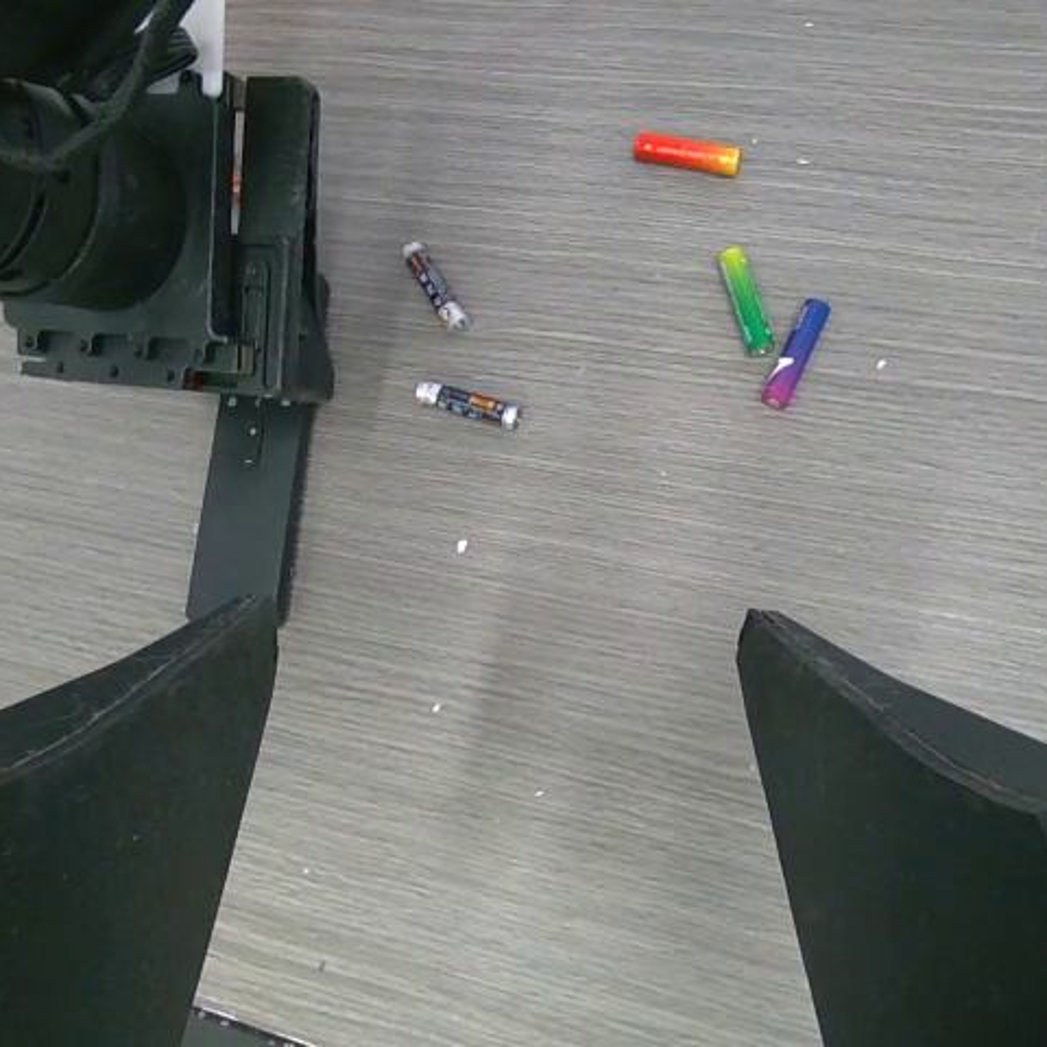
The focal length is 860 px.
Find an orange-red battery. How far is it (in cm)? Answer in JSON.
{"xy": [664, 151], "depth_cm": 34.2}
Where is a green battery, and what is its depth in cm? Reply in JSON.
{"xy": [738, 273], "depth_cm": 32.6}
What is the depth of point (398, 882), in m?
0.31
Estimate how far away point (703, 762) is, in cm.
30.2
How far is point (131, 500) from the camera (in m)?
0.36
